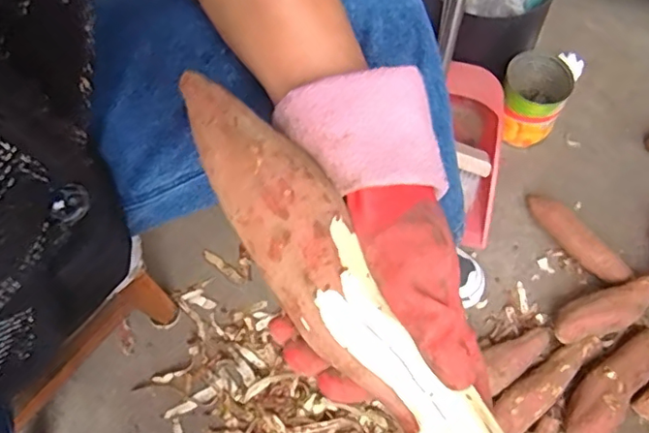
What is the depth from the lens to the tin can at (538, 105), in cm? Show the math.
Edge pixels: (562, 53), (518, 148)
Real size across the view ≈ 16.8 cm
Size in the image = √((562 - 518)² + (148 - 53)²) = 105 px
Focal length ≈ 560 px
Depth = focal length × real size / size in the image = 560 × 16.8 / 105 = 89.6 cm
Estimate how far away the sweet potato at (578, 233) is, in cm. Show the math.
Edge pixels: (529, 194), (620, 283)
Real size across the view ≈ 18.9 cm
Size in the image = √((620 - 529)² + (283 - 194)²) = 127 px
Depth = focal length × real size / size in the image = 560 × 18.9 / 127 = 83.3 cm
